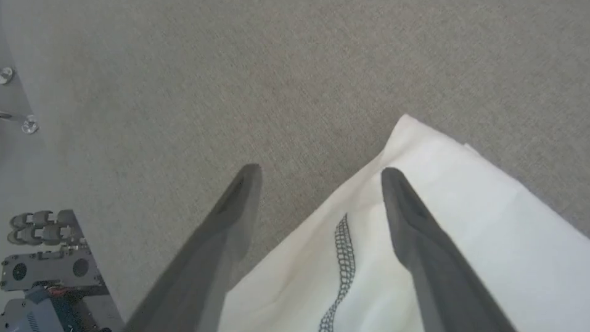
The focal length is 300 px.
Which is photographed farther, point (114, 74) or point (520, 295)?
point (114, 74)

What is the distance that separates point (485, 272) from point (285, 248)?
11.5cm

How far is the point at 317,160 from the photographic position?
0.201 m

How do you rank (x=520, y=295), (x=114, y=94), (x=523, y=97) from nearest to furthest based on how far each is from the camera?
1. (x=520, y=295)
2. (x=523, y=97)
3. (x=114, y=94)

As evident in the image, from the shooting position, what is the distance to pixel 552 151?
6.90 inches

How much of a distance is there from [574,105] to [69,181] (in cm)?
35.6

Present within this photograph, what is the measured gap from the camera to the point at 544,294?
0.159 metres

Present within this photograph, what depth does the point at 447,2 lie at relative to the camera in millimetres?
214

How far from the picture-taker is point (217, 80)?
22.9cm

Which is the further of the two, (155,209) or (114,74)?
(114,74)

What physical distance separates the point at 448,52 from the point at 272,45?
12.9 centimetres

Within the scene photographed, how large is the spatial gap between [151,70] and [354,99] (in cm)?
16.5

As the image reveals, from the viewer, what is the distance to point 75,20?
0.283m

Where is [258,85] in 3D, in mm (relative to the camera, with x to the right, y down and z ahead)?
(-26, -60, 222)

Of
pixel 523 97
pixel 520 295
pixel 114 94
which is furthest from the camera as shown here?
pixel 114 94

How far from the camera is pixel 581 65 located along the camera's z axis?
0.186 metres

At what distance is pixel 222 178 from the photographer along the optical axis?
20.9 centimetres

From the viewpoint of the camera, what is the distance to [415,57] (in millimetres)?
206

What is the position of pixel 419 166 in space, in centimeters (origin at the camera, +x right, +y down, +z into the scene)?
(7.5, 0.1, 17.9)

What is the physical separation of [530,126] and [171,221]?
0.241 m

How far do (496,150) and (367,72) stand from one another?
9.8 cm

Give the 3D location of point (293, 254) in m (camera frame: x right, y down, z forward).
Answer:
(0.000, 0.054, 0.189)

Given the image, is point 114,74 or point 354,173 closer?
point 354,173
